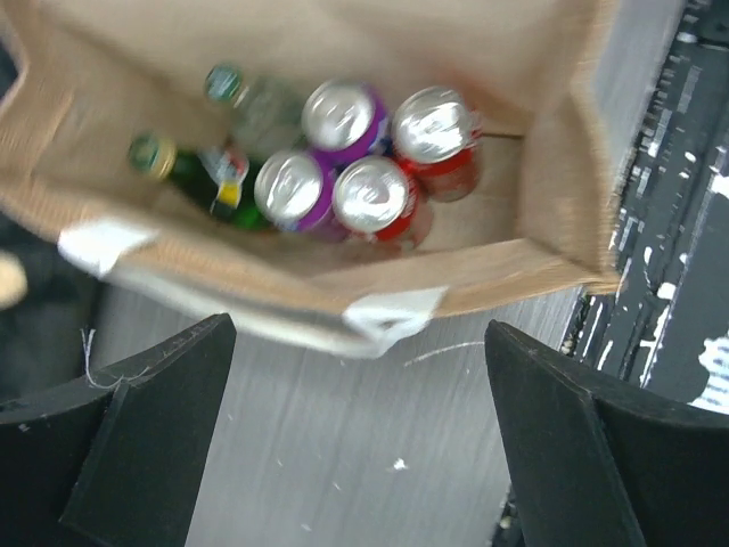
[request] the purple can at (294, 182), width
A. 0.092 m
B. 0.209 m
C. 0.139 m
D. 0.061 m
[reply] D
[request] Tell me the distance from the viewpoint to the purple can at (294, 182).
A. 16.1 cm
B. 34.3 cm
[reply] B
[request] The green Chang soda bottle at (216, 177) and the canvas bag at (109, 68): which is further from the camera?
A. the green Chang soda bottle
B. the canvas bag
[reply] A
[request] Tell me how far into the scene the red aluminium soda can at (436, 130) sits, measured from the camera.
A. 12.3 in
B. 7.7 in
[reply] A
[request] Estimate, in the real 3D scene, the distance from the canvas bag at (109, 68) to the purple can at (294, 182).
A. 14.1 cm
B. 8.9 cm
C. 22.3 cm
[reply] A
